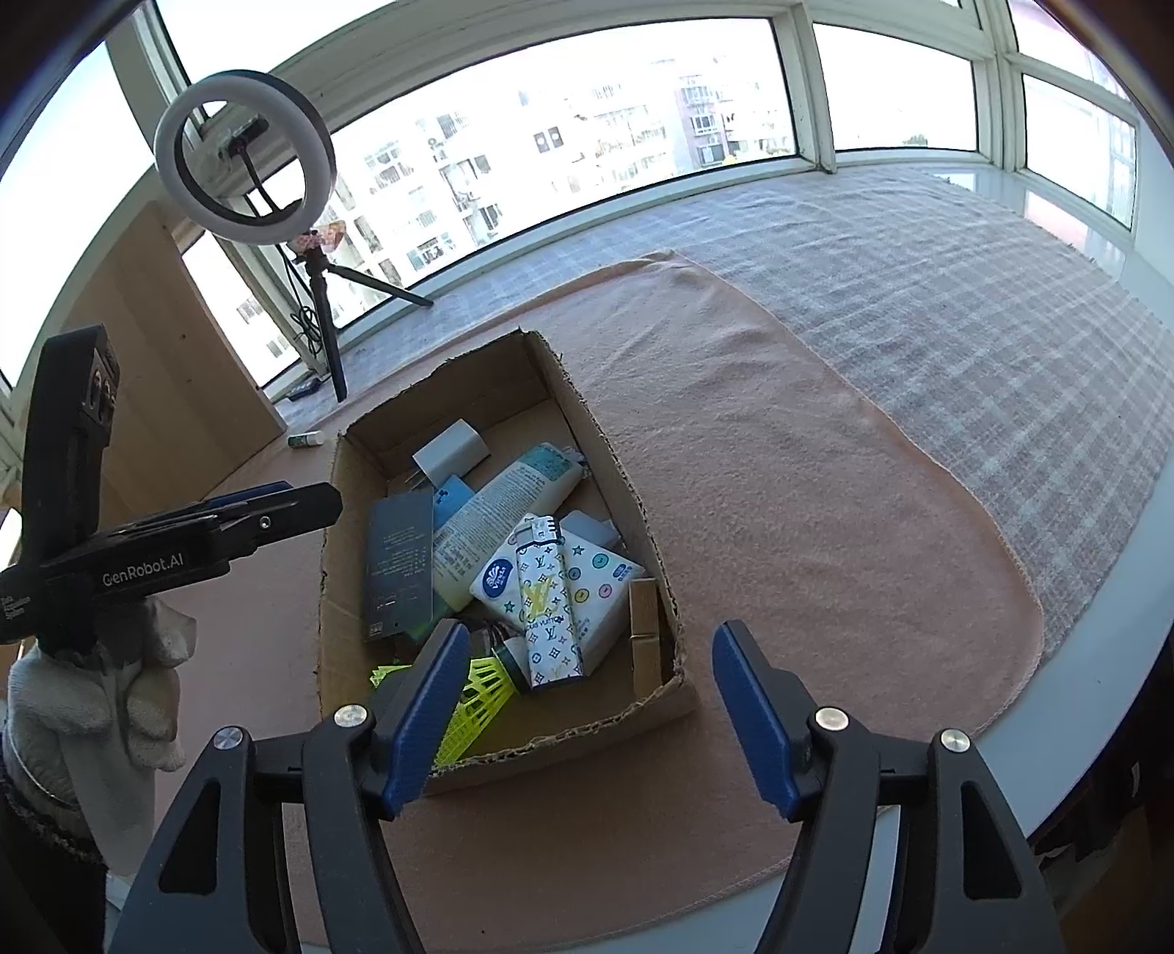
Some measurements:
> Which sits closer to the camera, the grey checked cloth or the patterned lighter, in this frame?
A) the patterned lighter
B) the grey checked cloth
A
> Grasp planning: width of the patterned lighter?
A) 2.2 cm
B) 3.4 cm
A
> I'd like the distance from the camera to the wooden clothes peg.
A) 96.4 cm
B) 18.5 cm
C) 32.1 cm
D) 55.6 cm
B
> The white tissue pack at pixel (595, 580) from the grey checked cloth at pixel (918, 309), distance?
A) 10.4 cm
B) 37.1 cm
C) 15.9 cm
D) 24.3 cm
B
